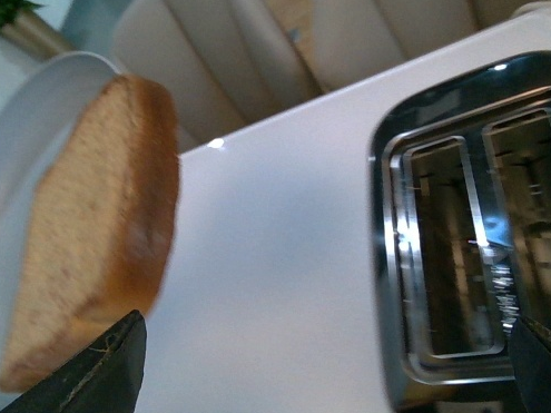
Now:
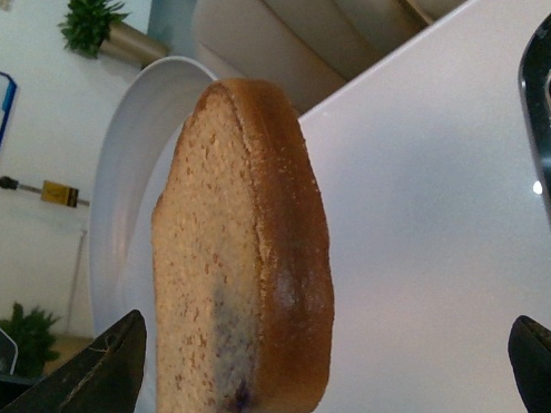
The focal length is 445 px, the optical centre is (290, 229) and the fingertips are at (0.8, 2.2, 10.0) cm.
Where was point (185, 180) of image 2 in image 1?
[77, 150]
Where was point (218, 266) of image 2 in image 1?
[92, 210]
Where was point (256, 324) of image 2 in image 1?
[114, 244]
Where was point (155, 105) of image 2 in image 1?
[55, 96]
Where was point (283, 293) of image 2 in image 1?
[138, 224]
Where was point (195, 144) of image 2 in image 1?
[93, 120]
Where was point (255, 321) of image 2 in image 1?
[113, 241]
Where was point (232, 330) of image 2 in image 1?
[93, 254]
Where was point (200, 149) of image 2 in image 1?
[96, 124]
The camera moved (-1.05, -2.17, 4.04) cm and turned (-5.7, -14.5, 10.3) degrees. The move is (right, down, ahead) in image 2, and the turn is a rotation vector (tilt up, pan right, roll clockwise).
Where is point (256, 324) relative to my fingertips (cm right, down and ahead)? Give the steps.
Same point in image 1: (114, 244)
Lens distortion: small
With the camera's turn undone = (114, 244) rotated by (5.7, 14.5, -10.3) degrees = (236, 220)
Parallax in y = 220 - 324 = -104 px
Pixels from centre = 220 - 229 = -9 px
Depth = (focal length * move down - pixels from centre * move ahead) / parallax = (445 * (-2.17) - (-9) * 4.04) / (-104) = (-965.65 - (-36.36)) / (-104) = -929.29 / (-104) = 8.9 cm
Right of the camera = (x - centre x) * depth / focal length = (256 - 290) * 8.9 / 445 = -0.7 cm
Down from the camera = (y - centre y) * depth / focal length = (324 - 229) * 8.9 / 445 = 1.9 cm
From the fingertips = (right, down, depth) - fingertips = (-0.7, 1.9, 8.9) - (0.8, 2.2, 10.0) = (-1.5, -0.3, -1.1) cm
Is that point where the fingertips would close? yes
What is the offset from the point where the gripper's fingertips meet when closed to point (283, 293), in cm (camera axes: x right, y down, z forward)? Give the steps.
Same point in image 1: (138, 224)
Lens distortion: small
With the camera's turn undone = (138, 224) rotated by (5.7, 14.5, -10.3) degrees = (253, 197)
Parallax in y = 197 - 293 = -96 px
Pixels from centre = 197 - 229 = -32 px
Depth = (focal length * move down - pixels from centre * move ahead) / parallax = (445 * (-2.17) - (-32) * 4.04) / (-96) = (-965.65 - (-129.28)) / (-96) = -836.37 / (-96) = 8.7 cm
Right of the camera = (x - centre x) * depth / focal length = (283 - 290) * 8.7 / 445 = -0.1 cm
Down from the camera = (y - centre y) * depth / focal length = (293 - 229) * 8.7 / 445 = 1.3 cm
From the fingertips = (right, down, depth) - fingertips = (-0.1, 1.3, 8.7) - (0.8, 2.2, 10.0) = (-0.9, -0.9, -1.3) cm
Is that point where the fingertips would close? maybe
